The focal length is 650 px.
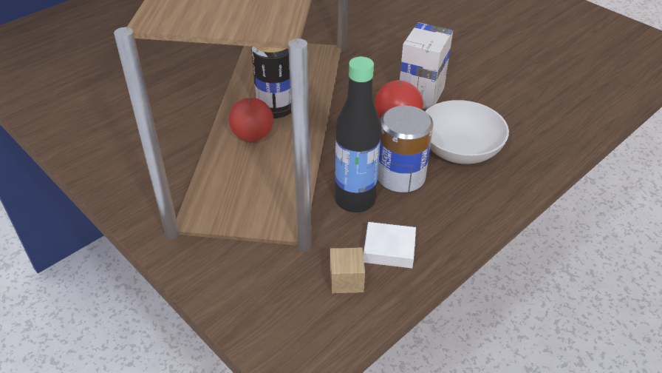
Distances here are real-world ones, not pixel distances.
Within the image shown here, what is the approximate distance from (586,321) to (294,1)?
1.220 m

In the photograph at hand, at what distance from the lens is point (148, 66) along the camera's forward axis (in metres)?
1.198

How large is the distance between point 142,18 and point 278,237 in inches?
13.35

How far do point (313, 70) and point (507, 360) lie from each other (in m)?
0.830

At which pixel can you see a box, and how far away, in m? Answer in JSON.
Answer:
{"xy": [389, 245], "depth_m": 0.862}

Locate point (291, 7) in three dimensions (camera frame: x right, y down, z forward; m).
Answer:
(-0.044, -0.198, 0.722)

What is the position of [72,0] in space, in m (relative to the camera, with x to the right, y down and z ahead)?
(-0.544, -0.392, 1.373)

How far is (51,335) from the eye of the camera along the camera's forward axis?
61.45 inches

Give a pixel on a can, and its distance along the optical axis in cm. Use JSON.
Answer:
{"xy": [404, 148], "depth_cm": 89.9}

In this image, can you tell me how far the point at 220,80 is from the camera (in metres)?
1.167

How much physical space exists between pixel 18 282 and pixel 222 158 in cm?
96.8

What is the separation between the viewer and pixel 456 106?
1057 mm

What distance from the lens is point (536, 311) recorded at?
161.9 centimetres

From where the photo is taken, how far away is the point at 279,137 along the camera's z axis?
3.423ft

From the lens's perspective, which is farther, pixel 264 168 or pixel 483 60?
pixel 483 60

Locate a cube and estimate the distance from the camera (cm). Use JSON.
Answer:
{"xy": [347, 270], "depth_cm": 80.5}

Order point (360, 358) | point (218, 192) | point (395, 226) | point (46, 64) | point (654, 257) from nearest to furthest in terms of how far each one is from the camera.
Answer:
point (360, 358) → point (395, 226) → point (218, 192) → point (46, 64) → point (654, 257)

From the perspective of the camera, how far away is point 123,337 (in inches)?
61.33

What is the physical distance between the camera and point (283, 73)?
1016 millimetres

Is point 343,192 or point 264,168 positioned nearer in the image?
point 343,192
